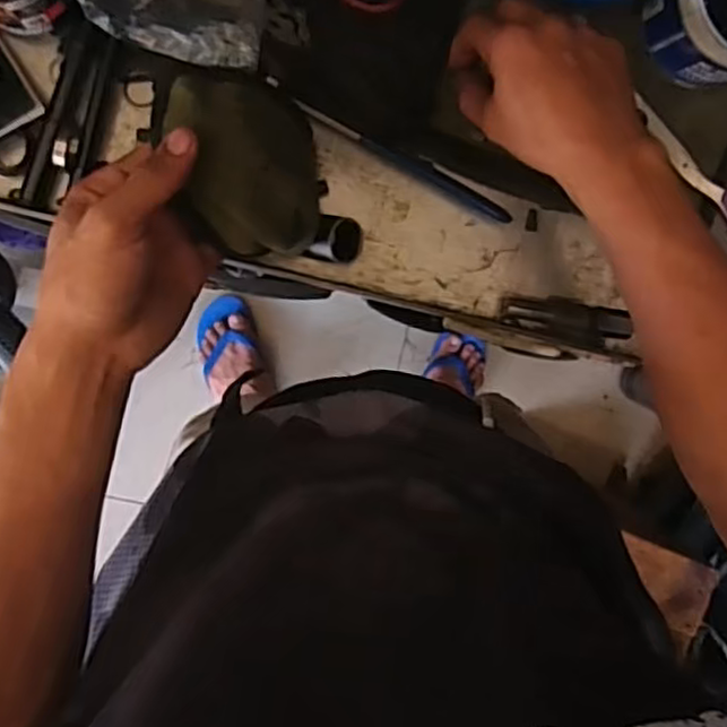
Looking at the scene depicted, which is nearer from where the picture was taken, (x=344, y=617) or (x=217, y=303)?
(x=344, y=617)

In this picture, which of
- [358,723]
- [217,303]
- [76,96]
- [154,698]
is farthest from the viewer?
[217,303]

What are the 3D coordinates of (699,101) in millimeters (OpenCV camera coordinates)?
(251, -196, 527)

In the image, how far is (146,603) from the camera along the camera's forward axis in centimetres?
41.7

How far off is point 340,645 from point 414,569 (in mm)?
62

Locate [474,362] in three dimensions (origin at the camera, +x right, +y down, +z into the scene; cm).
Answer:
(20.7, -0.5, 136.3)

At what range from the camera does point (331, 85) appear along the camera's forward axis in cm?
50.7

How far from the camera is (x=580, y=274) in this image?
53.6cm

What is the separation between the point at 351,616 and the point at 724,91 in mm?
457

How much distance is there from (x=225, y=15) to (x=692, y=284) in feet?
1.100

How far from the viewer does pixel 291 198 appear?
424 mm

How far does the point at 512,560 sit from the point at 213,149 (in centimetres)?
26.1

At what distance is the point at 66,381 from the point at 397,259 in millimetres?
231

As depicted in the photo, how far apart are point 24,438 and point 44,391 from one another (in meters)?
0.024

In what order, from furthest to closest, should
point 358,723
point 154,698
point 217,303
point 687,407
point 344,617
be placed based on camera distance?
point 217,303 > point 687,407 > point 344,617 > point 154,698 > point 358,723

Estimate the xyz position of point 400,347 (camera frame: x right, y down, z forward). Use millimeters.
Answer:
(74, -33, 1389)

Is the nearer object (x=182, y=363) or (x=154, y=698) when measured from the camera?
(x=154, y=698)

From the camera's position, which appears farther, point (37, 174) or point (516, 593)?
point (37, 174)

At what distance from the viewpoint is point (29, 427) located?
0.389 meters

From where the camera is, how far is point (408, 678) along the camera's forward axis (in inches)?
10.90

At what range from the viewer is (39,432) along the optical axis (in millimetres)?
390

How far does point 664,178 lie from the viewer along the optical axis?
1.299 ft

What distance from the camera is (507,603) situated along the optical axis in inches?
12.67
